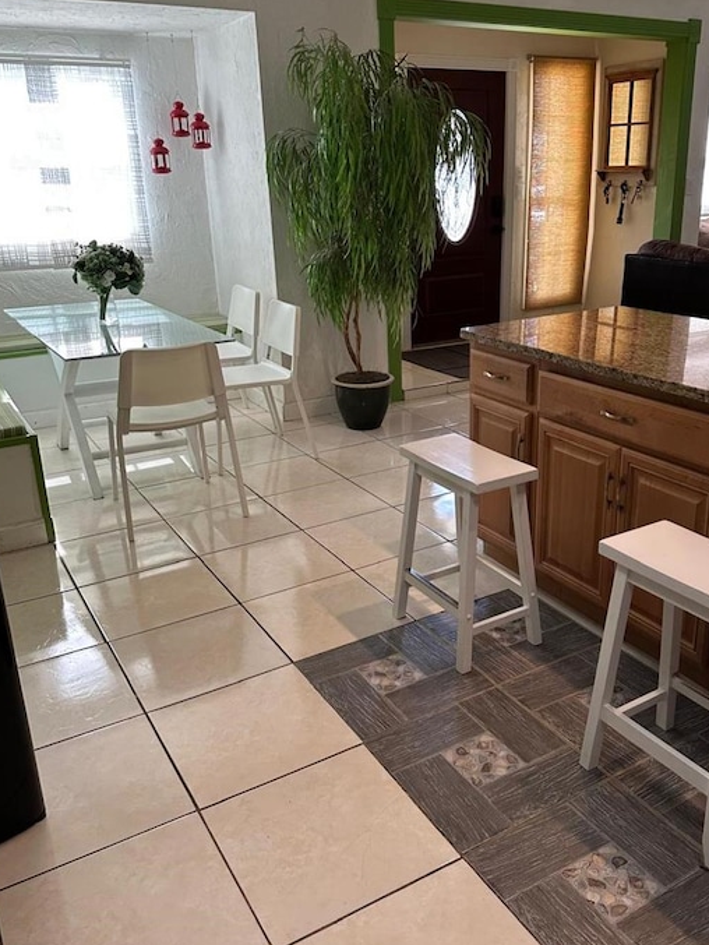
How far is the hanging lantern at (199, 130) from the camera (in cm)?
494.1
